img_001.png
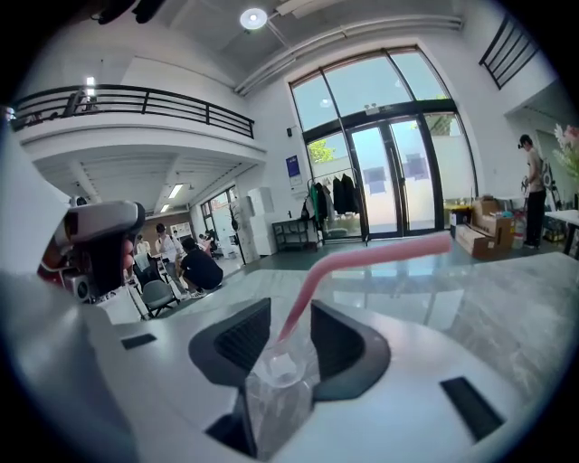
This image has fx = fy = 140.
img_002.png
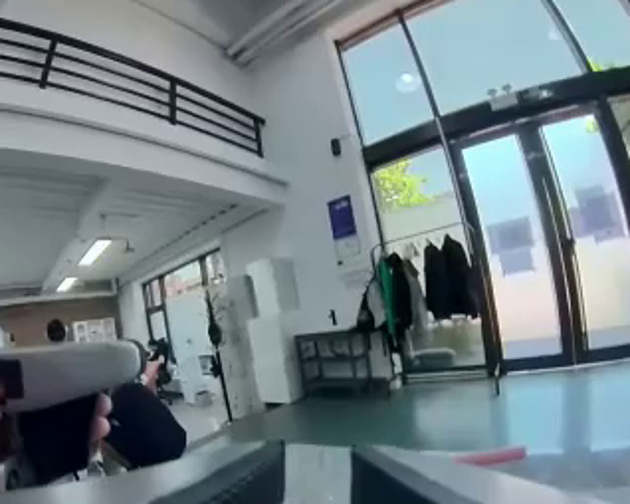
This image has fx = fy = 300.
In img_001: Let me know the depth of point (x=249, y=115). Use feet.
9.9 feet or so.

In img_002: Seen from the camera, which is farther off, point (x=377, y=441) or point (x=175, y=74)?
My answer is point (x=175, y=74).

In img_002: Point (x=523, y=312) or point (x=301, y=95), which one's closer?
Point (x=523, y=312) is nearer.

